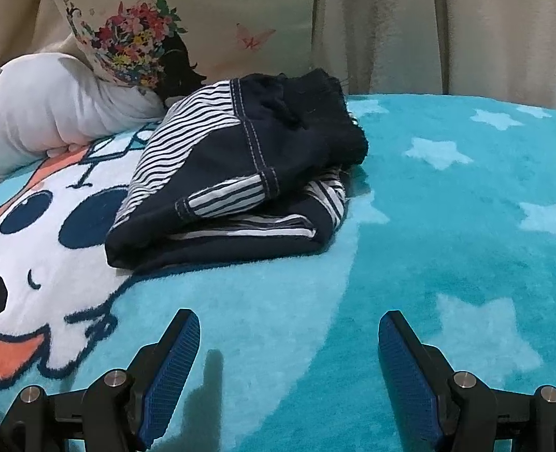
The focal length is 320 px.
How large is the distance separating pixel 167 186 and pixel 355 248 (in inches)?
4.80

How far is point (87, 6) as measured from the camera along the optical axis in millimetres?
259

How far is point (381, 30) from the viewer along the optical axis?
0.31 metres

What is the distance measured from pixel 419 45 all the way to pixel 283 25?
164 millimetres

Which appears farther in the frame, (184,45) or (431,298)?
(184,45)

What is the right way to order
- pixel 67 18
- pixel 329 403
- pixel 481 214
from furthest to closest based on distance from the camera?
1. pixel 67 18
2. pixel 481 214
3. pixel 329 403

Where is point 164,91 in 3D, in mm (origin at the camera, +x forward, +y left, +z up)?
(360, 146, 170)

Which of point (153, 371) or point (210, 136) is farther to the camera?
point (210, 136)

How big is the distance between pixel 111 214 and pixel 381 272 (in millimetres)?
222

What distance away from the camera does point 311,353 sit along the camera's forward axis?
12.8cm

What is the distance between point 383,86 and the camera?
0.36 m

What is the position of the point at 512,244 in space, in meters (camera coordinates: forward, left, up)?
(0.145, -0.133, -0.011)

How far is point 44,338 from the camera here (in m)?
0.15

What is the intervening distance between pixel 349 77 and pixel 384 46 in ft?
0.20

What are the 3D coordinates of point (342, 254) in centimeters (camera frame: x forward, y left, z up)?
(16.8, -3.4, -1.5)

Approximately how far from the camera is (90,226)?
242mm

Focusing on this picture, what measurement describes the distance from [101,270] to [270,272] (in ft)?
0.40

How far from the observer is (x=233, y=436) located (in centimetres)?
10.4

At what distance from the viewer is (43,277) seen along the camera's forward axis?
0.20 metres

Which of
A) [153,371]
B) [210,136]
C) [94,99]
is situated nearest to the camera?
[153,371]

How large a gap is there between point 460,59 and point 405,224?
29.0cm

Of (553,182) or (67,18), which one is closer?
(553,182)

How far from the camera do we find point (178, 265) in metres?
0.18
